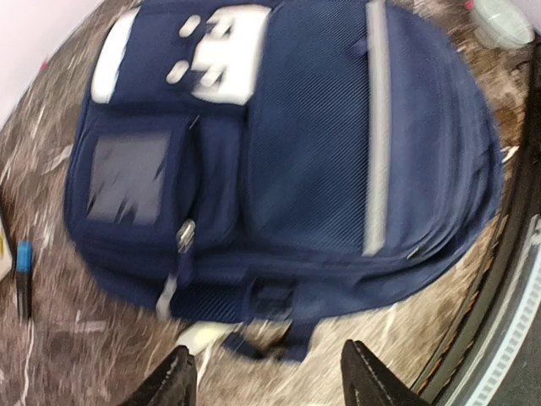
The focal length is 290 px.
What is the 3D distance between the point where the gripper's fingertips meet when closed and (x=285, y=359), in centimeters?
18.9

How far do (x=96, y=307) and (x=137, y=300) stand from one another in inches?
3.75

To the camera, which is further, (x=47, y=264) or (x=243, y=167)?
(x=47, y=264)

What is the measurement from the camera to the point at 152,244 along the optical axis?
8.93 inches

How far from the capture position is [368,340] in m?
0.258

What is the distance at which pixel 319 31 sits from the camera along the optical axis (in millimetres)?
226

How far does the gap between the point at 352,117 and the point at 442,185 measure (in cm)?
8.8

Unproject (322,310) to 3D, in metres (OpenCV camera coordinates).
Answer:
(0.048, 0.086, 0.221)

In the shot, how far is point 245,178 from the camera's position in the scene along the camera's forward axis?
231 millimetres

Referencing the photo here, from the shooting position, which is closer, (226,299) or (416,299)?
(226,299)

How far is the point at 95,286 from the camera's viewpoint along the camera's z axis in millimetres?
287

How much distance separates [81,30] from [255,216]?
1.536ft

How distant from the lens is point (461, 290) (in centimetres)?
25.8

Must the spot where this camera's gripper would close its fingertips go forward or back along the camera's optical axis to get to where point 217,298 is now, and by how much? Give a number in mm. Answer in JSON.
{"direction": "forward", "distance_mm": 136}

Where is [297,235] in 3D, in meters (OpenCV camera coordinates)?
(0.026, 0.023, 0.212)

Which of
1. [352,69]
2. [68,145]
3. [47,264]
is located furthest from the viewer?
[68,145]

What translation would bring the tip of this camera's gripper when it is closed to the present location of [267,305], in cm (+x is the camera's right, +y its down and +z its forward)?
(0.1, 2.7, 13.1)

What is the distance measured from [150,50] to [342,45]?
18.8 centimetres

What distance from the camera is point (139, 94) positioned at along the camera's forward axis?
25.1cm

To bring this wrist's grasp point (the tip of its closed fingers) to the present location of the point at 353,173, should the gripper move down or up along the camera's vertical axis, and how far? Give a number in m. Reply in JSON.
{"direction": "up", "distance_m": 0.076}

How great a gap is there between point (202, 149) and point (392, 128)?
0.157 m

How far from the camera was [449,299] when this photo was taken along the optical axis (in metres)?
0.258

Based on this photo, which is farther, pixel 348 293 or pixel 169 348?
pixel 169 348

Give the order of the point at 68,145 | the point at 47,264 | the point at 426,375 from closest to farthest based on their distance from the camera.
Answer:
the point at 426,375 < the point at 47,264 < the point at 68,145

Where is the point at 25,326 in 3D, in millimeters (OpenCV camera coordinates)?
(-327, 168, 282)

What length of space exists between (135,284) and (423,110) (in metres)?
0.283

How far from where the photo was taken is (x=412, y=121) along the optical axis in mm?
193
